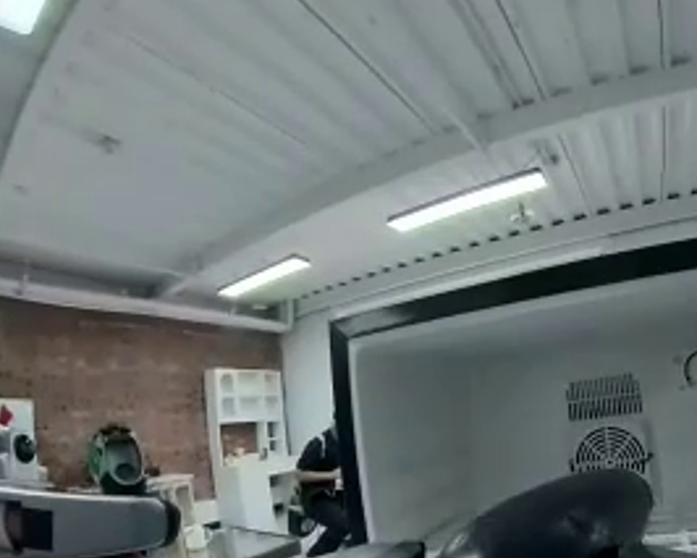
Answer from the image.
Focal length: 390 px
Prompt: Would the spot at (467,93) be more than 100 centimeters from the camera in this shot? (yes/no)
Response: Yes.

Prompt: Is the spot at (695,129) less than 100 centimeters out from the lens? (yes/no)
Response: No.

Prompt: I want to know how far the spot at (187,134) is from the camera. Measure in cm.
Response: About 264 centimeters.

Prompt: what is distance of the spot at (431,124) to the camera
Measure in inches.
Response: About 99 inches.

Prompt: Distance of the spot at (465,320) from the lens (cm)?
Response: About 29 centimeters.

